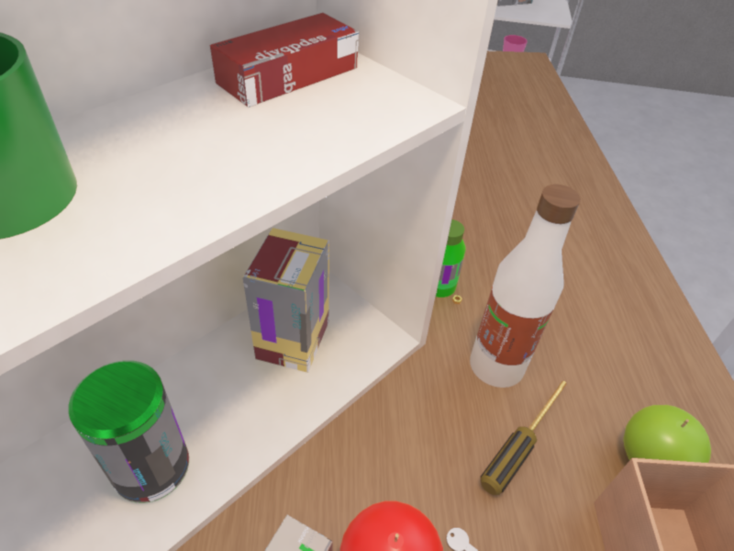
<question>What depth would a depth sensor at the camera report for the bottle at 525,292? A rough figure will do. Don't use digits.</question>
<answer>four hundred eighty-nine millimetres</answer>
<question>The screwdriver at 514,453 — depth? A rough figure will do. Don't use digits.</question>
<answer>five hundred fifteen millimetres</answer>
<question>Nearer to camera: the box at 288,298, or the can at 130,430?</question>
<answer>the can</answer>
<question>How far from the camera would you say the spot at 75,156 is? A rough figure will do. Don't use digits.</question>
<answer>three hundred forty-two millimetres</answer>
